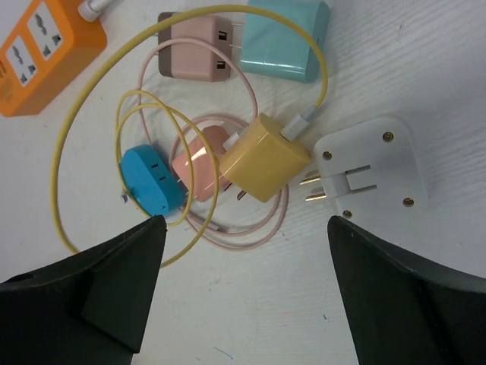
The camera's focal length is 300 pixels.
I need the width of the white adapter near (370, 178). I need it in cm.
7.2 cm.
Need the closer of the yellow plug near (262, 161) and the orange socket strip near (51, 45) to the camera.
The yellow plug.
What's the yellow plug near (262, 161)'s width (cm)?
4.0 cm.
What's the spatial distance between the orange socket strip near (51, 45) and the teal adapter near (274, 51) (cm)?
19.8 cm.
